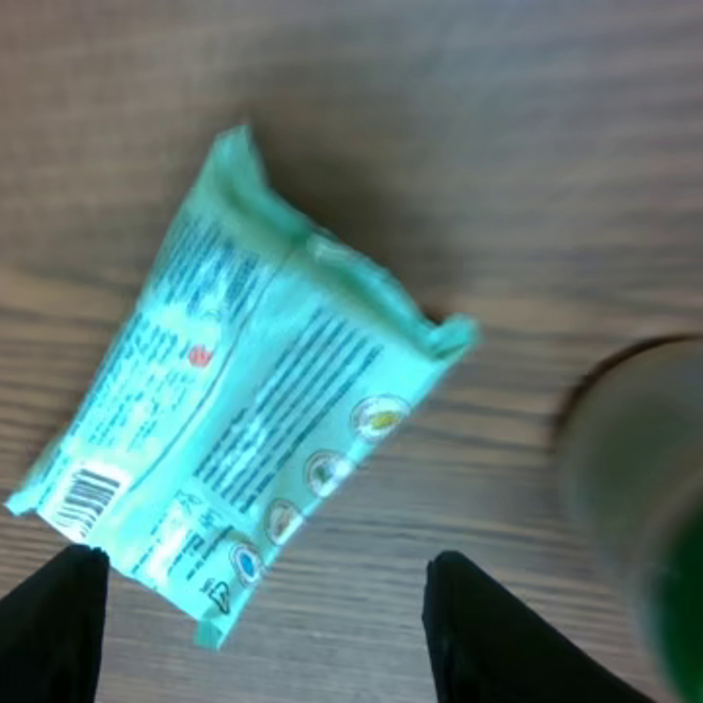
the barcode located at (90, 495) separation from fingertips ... 3.7 in
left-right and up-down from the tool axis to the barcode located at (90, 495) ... left 2.0 in, down 1.5 in
